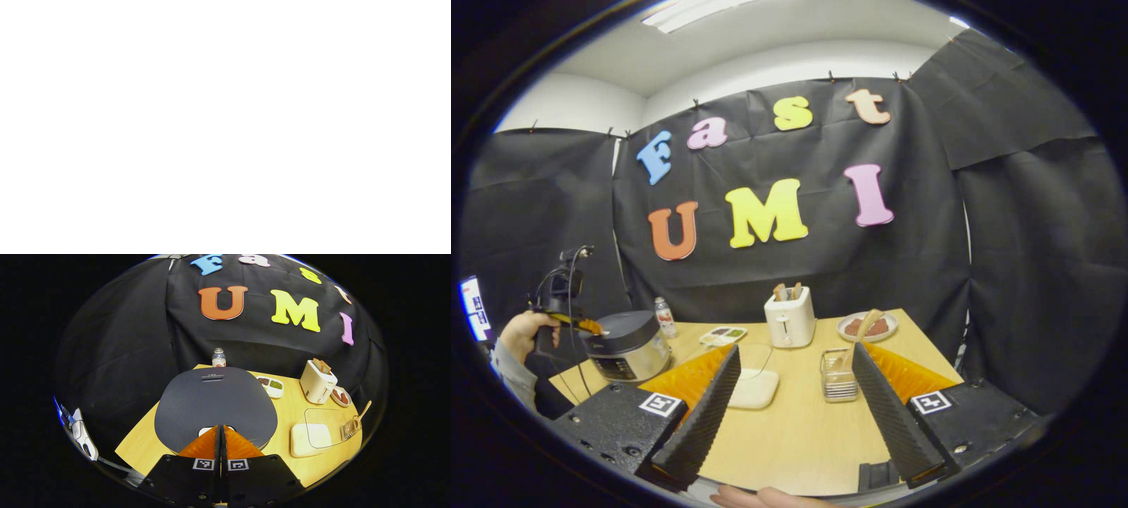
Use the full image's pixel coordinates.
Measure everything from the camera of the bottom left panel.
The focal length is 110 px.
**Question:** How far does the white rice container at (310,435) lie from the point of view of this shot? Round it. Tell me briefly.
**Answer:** The white rice container at (310,435) appears at a camera distance of 10in.

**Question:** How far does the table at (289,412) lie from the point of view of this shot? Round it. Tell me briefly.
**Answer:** The table at (289,412) appears at a camera distance of 15in.

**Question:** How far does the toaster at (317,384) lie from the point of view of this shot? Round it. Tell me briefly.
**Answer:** The toaster at (317,384) appears at a camera distance of 14in.

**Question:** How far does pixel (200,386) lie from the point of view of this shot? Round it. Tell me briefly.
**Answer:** Pixel (200,386) appears at a camera distance of 9in.

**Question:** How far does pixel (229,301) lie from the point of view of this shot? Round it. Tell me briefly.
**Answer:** Pixel (229,301) appears at a camera distance of 20in.

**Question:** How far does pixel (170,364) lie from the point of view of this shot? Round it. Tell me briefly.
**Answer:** Pixel (170,364) appears at a camera distance of 32in.

